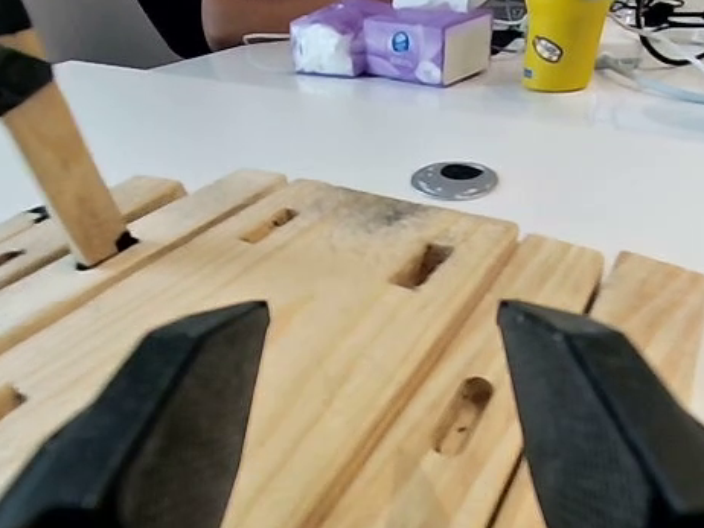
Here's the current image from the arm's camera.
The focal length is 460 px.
Measured in 3D, the distance from the spot at pixel (499, 423) to the spot at pixel (339, 20) is 56.1 centimetres.
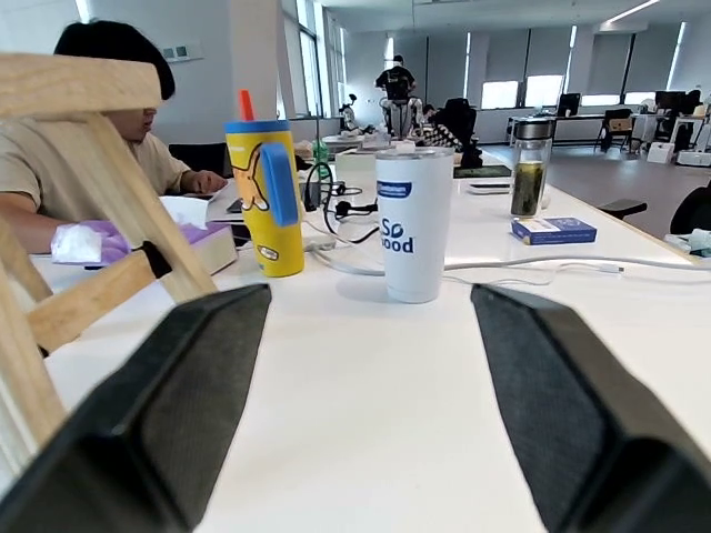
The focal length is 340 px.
Measured in 3D, the distance from the spot at pixel (157, 251) to the spot at pixel (467, 446) is 26.0 centimetres.
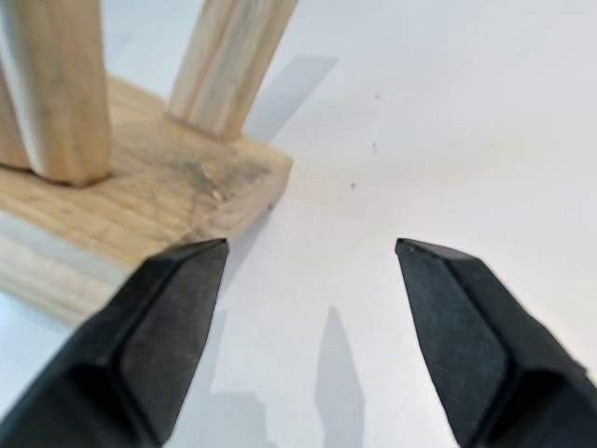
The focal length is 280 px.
Measured in 3D, the distance from the spot at pixel (322, 266) to the spot at pixel (175, 159) is 9.2 centimetres.
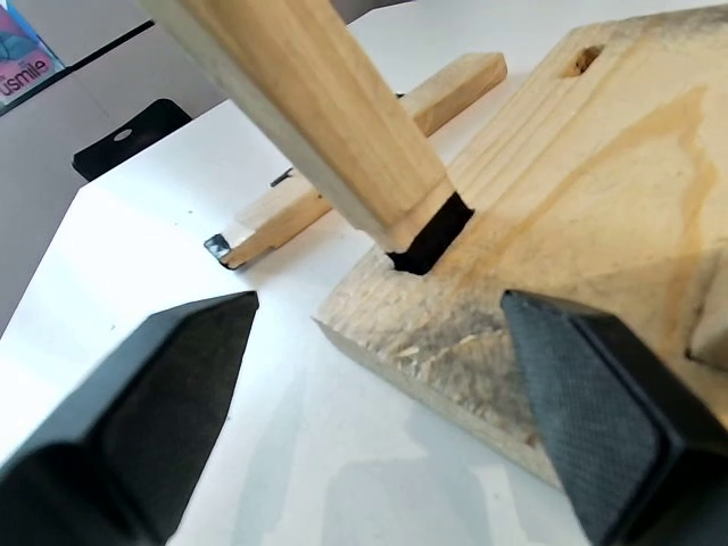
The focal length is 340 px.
Measured in 3D, the distance from the spot at pixel (230, 287) to the spot at pixel (123, 344) is 15.4 centimetres.
